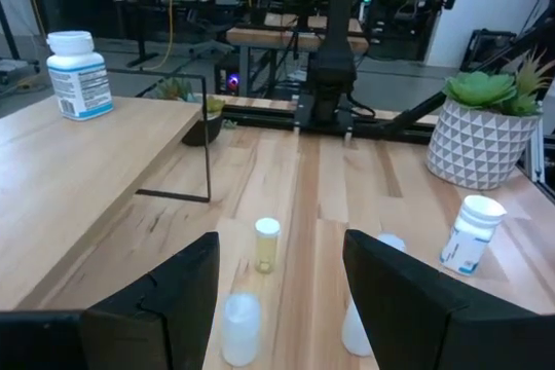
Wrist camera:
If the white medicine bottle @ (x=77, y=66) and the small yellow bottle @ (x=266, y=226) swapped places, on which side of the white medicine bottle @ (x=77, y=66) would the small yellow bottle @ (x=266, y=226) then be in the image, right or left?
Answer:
left
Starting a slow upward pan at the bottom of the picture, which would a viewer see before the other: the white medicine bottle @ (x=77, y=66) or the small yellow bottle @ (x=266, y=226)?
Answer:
the small yellow bottle
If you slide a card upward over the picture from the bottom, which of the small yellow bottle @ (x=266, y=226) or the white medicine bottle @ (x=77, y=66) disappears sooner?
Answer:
the small yellow bottle
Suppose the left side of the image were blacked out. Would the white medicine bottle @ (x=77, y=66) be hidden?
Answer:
yes
